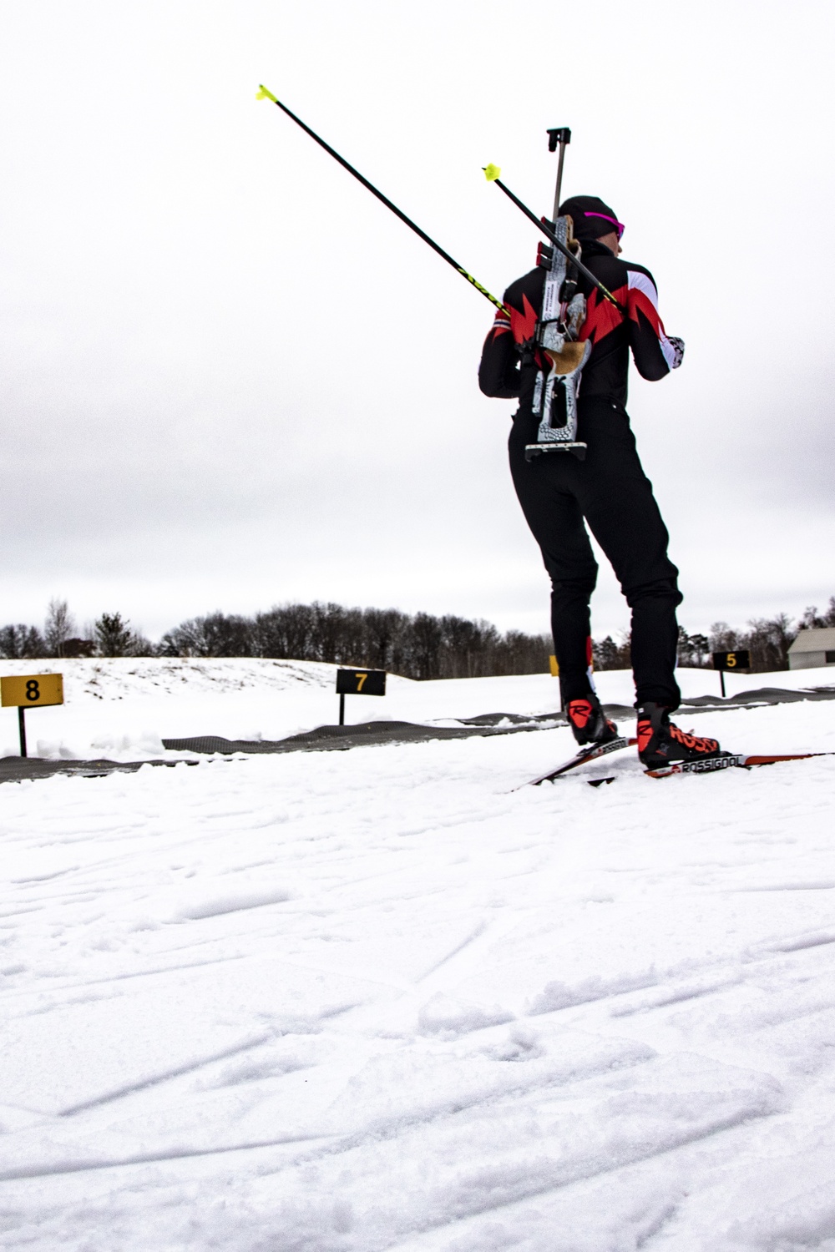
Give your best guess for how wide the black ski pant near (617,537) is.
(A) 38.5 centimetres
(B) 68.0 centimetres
A
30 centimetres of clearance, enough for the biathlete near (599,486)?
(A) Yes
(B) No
B
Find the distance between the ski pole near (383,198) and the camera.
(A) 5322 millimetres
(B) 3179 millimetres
B
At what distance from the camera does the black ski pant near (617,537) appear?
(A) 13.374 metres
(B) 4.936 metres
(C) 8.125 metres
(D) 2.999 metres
D
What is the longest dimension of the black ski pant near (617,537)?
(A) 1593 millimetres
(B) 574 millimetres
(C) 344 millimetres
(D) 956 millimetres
D
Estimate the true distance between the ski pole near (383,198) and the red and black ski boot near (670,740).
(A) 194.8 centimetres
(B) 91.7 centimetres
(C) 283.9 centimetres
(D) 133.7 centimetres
A
